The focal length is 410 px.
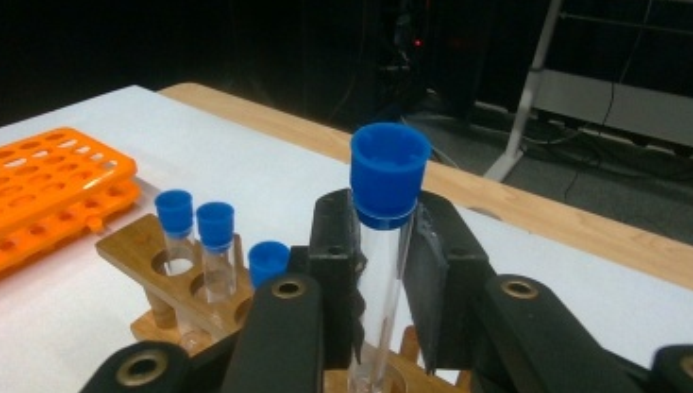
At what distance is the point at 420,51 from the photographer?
2.073m

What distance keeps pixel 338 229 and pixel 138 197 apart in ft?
1.226

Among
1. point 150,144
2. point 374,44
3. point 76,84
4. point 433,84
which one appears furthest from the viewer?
point 433,84

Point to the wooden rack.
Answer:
(142, 248)

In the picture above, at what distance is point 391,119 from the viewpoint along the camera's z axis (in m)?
1.966

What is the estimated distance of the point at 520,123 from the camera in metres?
1.628

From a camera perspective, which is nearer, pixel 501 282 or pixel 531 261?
pixel 501 282

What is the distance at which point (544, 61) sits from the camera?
1495 mm

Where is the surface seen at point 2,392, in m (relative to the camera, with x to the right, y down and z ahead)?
(-0.202, 0.115, 0.234)

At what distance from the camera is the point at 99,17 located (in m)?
1.164

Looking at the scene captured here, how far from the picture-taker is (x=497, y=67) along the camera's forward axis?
2.045m

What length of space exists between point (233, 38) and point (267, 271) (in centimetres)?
162.7

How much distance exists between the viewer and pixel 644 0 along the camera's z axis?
1.500 meters

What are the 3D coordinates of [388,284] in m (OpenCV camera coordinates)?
(0.009, 0.018, 0.086)

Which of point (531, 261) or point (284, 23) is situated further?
point (284, 23)

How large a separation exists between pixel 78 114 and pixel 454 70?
1576 millimetres

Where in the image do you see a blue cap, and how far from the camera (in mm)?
(389, 170), 67 mm

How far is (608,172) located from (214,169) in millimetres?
1763

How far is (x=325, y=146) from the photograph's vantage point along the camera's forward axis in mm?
533
